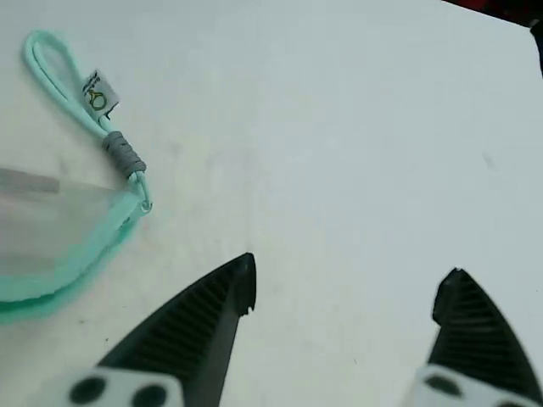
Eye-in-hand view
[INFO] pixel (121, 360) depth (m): 0.08
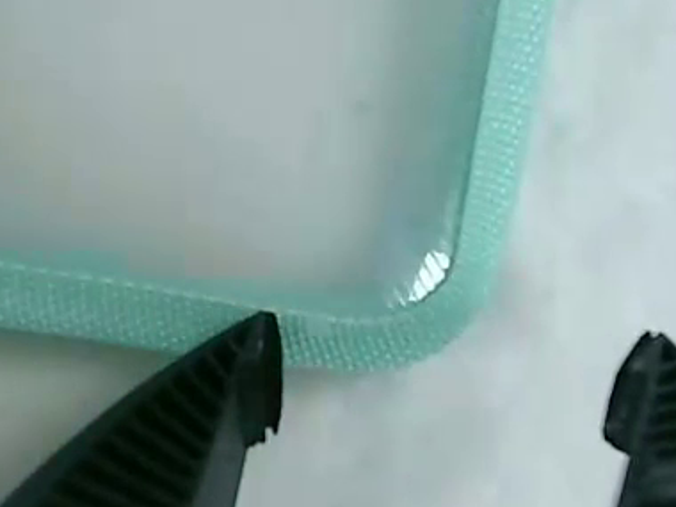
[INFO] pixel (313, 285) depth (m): 0.16
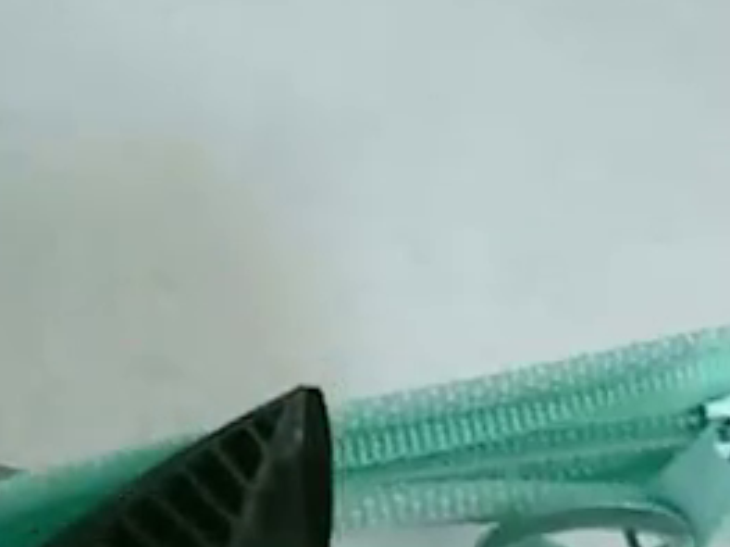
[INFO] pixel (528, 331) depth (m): 0.37
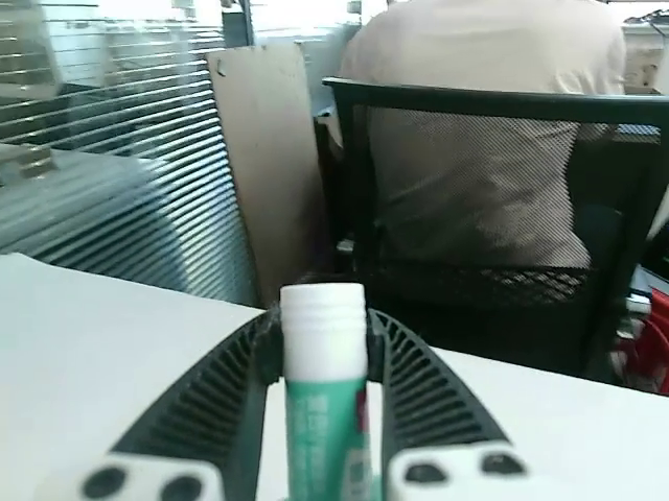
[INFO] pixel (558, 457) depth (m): 0.37
